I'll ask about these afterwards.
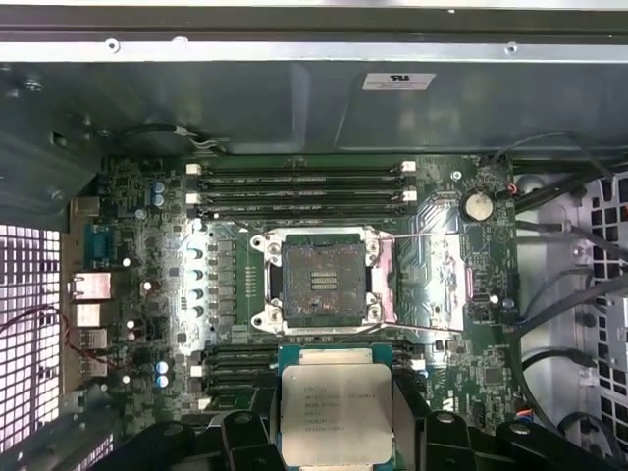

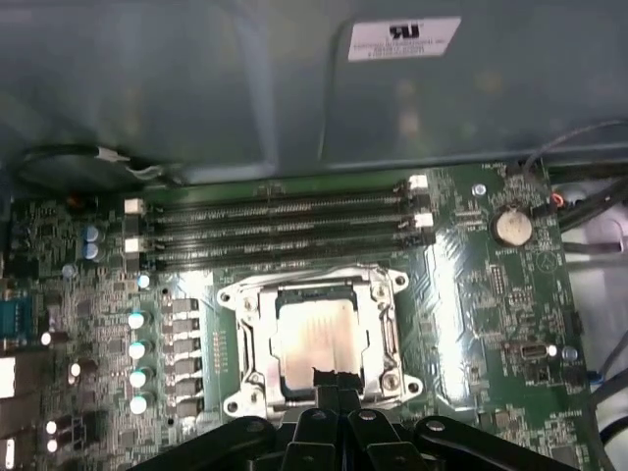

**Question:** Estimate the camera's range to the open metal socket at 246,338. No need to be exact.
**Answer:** about 8 in

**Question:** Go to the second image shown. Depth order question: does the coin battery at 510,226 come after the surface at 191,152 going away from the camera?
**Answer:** yep

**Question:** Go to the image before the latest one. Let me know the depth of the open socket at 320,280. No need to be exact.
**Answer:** about 11 in

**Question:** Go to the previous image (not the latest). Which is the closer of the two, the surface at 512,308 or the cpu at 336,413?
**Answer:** the cpu at 336,413

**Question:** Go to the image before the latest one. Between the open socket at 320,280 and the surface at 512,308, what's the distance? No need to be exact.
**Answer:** about 6 in

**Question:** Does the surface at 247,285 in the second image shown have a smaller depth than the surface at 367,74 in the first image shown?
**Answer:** nope

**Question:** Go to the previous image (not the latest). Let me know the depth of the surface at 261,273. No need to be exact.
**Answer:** about 11 in

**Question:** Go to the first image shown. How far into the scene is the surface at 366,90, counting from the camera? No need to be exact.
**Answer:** about 7 in

